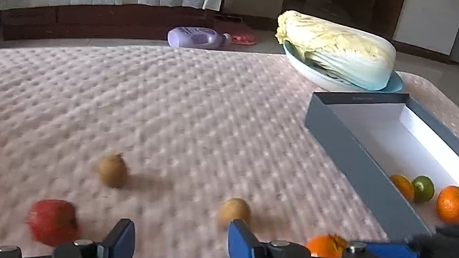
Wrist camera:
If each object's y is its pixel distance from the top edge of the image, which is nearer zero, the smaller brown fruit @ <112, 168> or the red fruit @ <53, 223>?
the smaller brown fruit
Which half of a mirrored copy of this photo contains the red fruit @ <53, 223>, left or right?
right
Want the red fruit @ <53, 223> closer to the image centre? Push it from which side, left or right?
left
